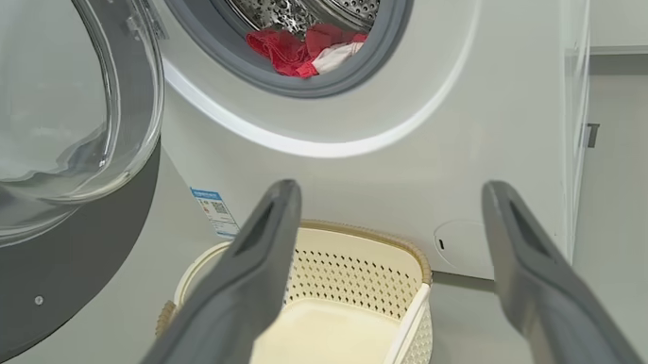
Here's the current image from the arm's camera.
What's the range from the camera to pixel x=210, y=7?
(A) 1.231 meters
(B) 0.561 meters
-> (B)
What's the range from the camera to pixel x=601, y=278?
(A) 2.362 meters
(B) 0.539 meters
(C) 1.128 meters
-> (B)
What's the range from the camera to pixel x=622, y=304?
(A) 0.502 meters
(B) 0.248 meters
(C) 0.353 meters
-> (A)
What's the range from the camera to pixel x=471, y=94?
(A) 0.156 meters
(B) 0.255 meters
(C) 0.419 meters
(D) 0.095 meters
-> (C)
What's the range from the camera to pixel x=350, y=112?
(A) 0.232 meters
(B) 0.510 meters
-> (B)
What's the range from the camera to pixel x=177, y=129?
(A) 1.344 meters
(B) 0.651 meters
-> (B)
